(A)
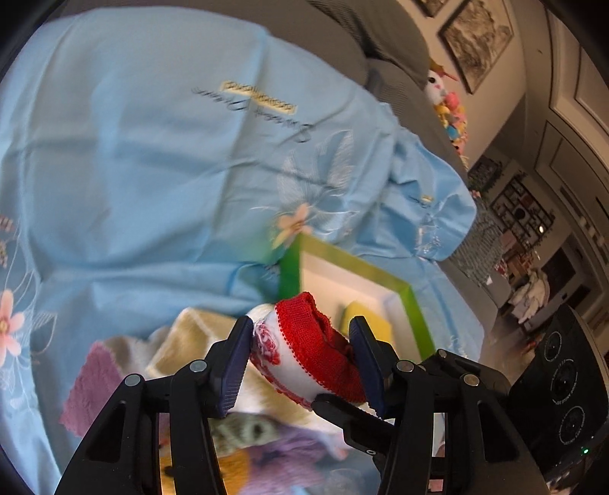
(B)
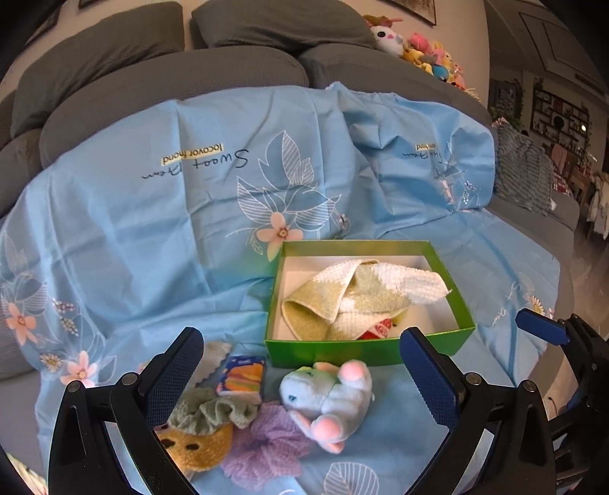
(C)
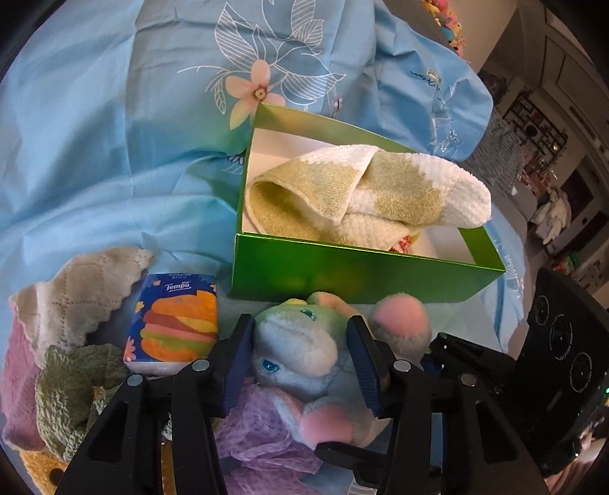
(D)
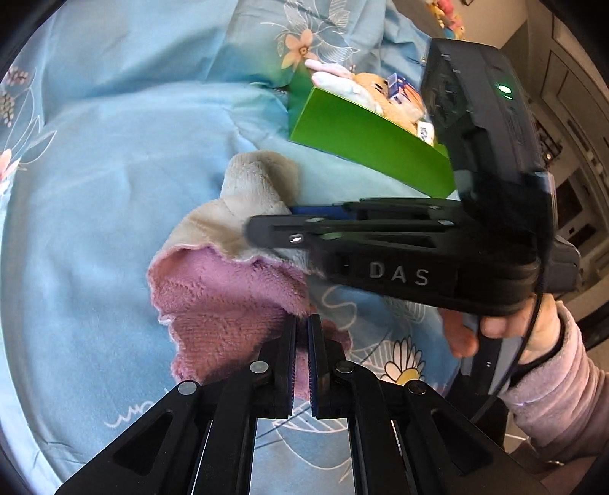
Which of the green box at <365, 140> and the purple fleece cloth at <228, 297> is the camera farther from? The green box is farther.
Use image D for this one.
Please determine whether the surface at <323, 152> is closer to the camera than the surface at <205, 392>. No
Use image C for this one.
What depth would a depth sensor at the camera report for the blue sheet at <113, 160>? Its depth is about 0.164 metres.
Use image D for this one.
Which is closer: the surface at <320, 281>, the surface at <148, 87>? The surface at <320, 281> is closer to the camera.
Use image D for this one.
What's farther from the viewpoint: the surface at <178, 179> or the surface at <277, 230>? My answer is the surface at <178, 179>.
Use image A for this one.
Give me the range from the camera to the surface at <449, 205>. The camera is 0.670 metres from the surface at <449, 205>.
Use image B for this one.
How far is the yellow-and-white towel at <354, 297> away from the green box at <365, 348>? It comes to 0.079 metres.
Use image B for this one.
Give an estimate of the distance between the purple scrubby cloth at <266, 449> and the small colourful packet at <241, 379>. Just about 0.091 metres.
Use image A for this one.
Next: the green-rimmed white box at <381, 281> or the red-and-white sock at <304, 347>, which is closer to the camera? It's the red-and-white sock.
